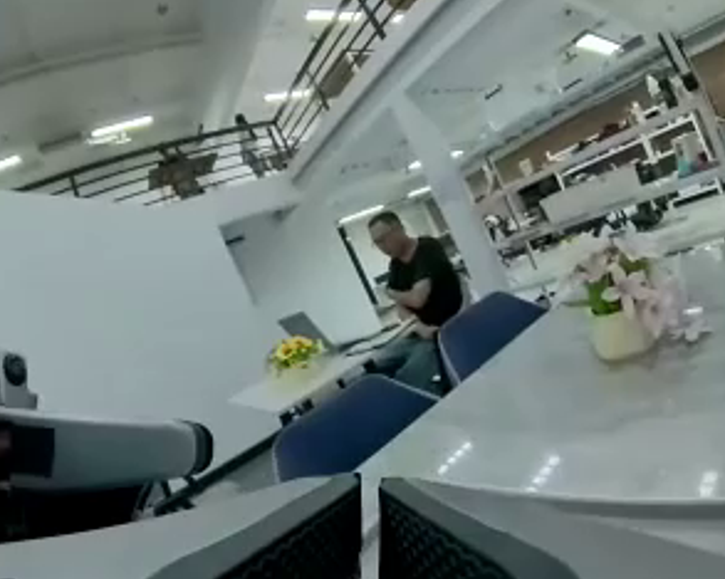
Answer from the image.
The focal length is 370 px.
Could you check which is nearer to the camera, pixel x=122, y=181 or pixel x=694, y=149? pixel x=694, y=149
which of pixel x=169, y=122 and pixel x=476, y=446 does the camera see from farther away pixel x=169, y=122
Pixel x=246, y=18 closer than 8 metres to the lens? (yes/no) Yes
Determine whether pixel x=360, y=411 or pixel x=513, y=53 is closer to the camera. pixel x=360, y=411
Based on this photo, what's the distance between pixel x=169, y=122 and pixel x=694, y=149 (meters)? 8.00
